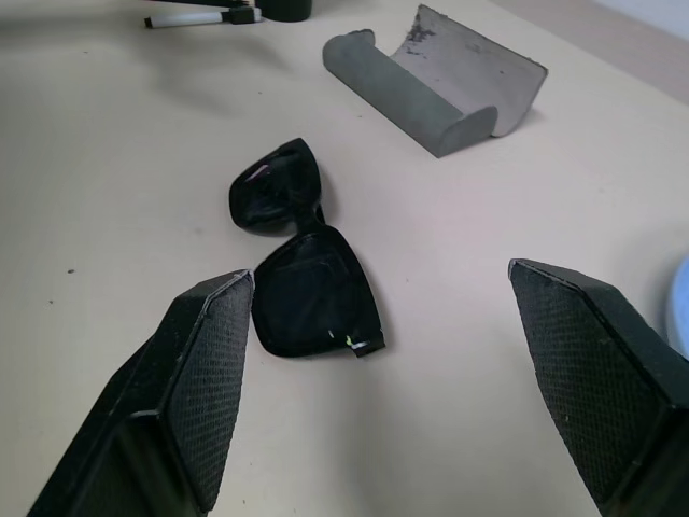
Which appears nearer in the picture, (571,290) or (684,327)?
(571,290)

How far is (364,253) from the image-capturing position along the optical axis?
0.250 metres

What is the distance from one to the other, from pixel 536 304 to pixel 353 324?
0.107m

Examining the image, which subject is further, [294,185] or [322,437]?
[294,185]

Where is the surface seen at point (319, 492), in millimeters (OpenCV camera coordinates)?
(-7, 87, 157)

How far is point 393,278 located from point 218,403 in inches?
6.77

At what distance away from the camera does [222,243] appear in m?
0.248

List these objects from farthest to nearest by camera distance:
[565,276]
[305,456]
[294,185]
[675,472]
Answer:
[294,185]
[305,456]
[565,276]
[675,472]

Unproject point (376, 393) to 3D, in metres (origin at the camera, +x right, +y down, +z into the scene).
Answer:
(0.017, 0.061, 0.189)

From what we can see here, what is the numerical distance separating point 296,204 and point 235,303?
0.497ft

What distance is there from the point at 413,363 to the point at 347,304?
0.141ft

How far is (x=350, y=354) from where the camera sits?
204 mm

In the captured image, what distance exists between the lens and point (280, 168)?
239mm

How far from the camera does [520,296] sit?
3.85 inches

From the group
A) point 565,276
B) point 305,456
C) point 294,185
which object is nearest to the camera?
point 565,276

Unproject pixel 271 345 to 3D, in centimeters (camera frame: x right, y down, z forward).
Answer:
(-3.0, 4.0, 19.5)

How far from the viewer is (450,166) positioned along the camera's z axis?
1.033 feet

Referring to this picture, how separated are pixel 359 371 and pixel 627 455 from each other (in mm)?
141

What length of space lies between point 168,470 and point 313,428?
0.122 meters

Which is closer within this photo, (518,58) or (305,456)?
(305,456)

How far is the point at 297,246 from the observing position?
221mm

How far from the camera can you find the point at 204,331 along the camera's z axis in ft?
0.234

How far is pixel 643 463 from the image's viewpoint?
0.060 meters
